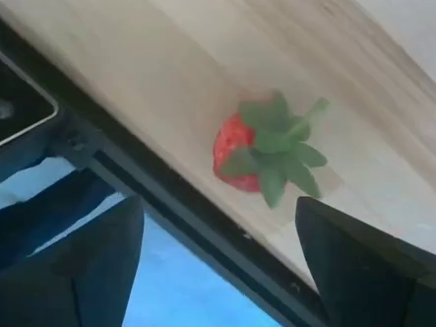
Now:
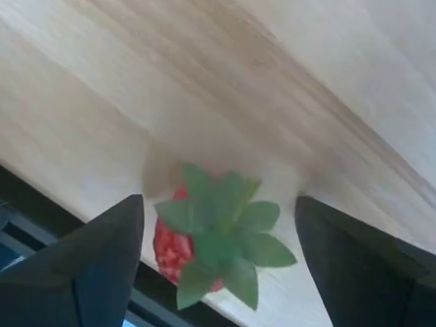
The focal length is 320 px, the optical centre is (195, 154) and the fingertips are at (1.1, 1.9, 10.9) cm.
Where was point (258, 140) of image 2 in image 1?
[322, 80]
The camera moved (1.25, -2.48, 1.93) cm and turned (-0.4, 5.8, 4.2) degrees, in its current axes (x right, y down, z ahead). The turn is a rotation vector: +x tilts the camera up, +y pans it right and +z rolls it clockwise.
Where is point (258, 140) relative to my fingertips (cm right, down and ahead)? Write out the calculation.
Match in image 1: (322, 80)
Lens distortion: small
Without the rotation = (322, 80) rotated by (0.4, -5.8, -4.2) degrees = (280, 72)
Shift in y = 72 - 140 = -68 px
Pixels from centre = 72 - 154 = -82 px
Depth = (focal length * move down - pixels from centre * move ahead) / shift = (320 * (-2.48) - (-82) * 1.93) / (-68) = (-793.6 - (-158.26)) / (-68) = -635.34 / (-68) = 9.3 cm
Right of the camera = (x - centre x) * depth / focal length = (258 - 195) * 9.3 / 320 = 1.8 cm
Down from the camera = (y - centre y) * depth / focal length = (140 - 154) * 9.3 / 320 = -0.4 cm
Offset = (right, down, depth) - fingertips = (1.8, -0.4, 9.3) - (1.1, 1.9, 10.9) = (0.7, -2.3, -1.6) cm
Between the fingers? no
